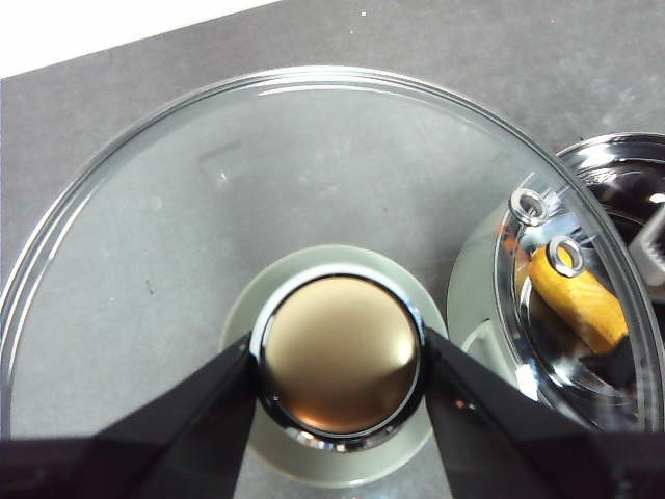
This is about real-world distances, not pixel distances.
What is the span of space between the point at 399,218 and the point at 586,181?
0.174 m

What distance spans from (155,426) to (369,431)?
0.047 metres

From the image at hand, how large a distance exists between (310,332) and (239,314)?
0.028m

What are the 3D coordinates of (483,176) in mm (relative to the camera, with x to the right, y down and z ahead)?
(149, -77, 493)

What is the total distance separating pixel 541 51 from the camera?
1.747ft

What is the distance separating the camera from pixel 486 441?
0.278 ft

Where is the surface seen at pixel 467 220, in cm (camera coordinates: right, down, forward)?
(12.8, -2.9, 47.6)

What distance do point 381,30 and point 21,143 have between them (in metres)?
0.416

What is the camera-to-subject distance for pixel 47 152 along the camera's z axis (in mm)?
496

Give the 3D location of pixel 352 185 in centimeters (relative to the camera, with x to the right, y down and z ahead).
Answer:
(1.3, -6.7, 48.8)

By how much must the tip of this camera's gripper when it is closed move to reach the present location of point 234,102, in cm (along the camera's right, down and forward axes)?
(-4.1, -8.6, 5.7)

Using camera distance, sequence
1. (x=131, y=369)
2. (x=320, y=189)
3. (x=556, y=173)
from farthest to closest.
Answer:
1. (x=320, y=189)
2. (x=131, y=369)
3. (x=556, y=173)

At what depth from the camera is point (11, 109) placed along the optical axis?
514 millimetres

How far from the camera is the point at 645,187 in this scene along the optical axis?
36.6cm

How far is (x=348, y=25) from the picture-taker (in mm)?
560

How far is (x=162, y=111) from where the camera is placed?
168 mm

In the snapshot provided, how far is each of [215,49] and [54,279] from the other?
304mm

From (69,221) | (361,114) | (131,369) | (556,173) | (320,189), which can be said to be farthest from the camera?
(361,114)

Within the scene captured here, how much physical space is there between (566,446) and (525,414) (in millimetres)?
23

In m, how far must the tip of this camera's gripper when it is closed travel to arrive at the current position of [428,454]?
0.322

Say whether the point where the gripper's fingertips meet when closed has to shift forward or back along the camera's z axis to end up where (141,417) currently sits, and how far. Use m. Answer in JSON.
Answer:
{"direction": "back", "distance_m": 0.038}

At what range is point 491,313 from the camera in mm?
315

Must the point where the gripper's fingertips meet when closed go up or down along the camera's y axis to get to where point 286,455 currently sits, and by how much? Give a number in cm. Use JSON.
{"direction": "down", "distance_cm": 2.2}

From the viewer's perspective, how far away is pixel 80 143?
50.0cm

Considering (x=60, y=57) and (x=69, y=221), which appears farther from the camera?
(x=60, y=57)

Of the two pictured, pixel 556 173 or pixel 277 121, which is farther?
pixel 277 121
